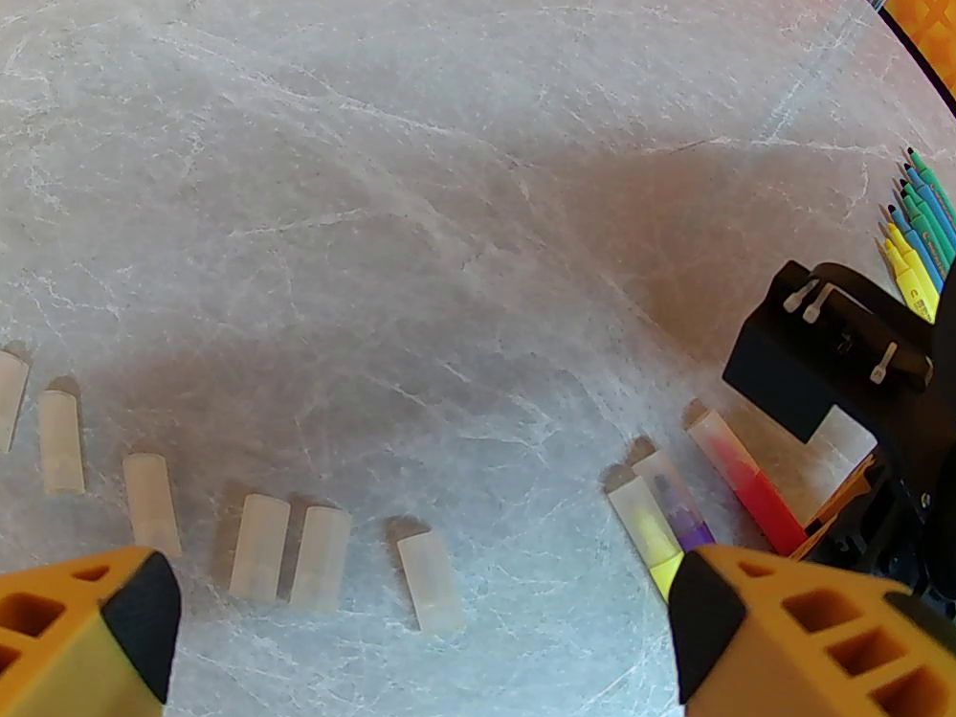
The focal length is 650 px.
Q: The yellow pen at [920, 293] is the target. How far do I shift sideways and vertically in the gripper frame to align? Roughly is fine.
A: 341 mm right; 75 mm down
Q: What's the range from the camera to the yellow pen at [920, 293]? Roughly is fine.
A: approx. 307 mm
